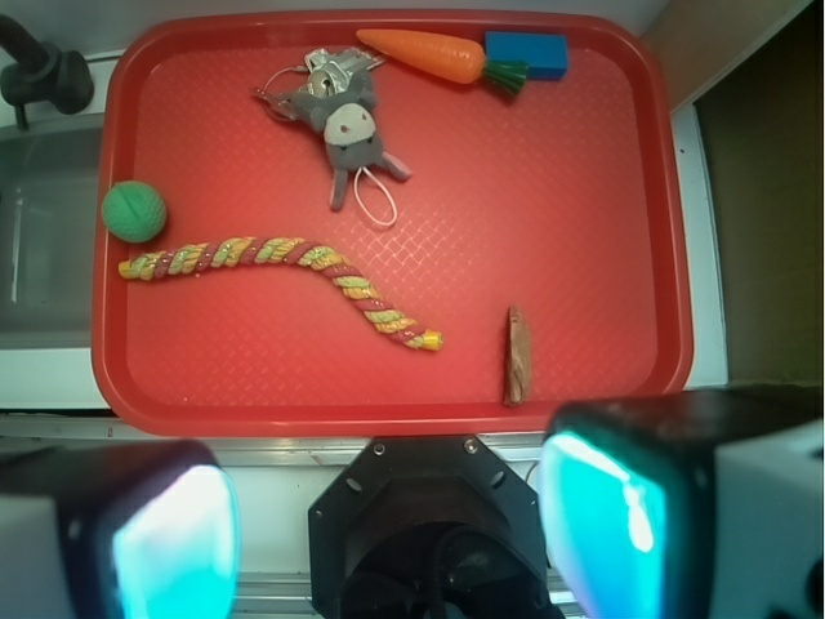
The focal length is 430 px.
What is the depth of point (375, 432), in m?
0.27
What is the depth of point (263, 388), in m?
0.29
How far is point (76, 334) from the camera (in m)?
0.29
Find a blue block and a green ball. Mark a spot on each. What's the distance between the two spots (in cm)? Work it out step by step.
Blue block: at (526, 56), depth ≈ 29.9 cm
Green ball: at (134, 210), depth ≈ 26.4 cm
Offset in the image plane ≈ 29.0 cm
Depth offset = 29.9 - 26.4 = 3.5 cm
Distance = sqrt(offset in the image plane^2 + depth offset^2) = sqrt(29.0^2 + 3.5^2) = 29.2 cm
